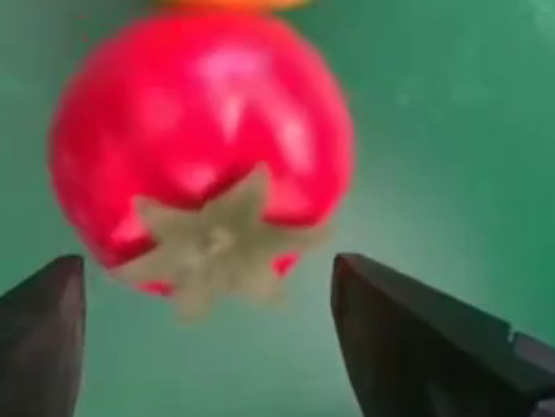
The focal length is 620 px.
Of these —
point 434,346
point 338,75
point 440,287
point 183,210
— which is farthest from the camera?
point 440,287

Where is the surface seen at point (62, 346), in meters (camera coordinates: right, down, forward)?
(-0.030, 0.019, 0.084)

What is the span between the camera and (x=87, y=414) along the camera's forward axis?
21.2 centimetres

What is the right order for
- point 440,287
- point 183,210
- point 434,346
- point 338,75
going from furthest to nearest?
point 440,287 → point 338,75 → point 183,210 → point 434,346

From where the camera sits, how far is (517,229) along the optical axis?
201 mm

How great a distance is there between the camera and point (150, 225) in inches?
4.59

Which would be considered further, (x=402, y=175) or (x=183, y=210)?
(x=402, y=175)

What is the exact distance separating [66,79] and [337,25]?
3.07 inches

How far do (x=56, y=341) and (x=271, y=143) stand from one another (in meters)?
0.06

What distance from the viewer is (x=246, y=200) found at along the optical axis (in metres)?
0.12

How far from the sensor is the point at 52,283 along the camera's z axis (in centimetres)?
8.7

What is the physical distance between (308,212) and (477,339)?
0.172 feet

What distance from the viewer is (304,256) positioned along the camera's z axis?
19.8cm

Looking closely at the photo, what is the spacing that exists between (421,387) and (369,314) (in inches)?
0.57

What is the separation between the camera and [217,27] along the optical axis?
0.12 meters

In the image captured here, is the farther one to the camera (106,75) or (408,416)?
(106,75)

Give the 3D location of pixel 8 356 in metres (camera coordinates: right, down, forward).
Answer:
(-0.029, 0.016, 0.065)

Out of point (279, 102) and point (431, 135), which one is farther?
point (431, 135)

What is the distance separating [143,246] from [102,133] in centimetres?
2.3

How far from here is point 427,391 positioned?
82 millimetres

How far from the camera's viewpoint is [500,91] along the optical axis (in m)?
0.19

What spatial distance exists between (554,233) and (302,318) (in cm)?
7.8

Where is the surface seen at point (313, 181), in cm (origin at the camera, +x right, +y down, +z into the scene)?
(0.6, -0.5, 12.5)
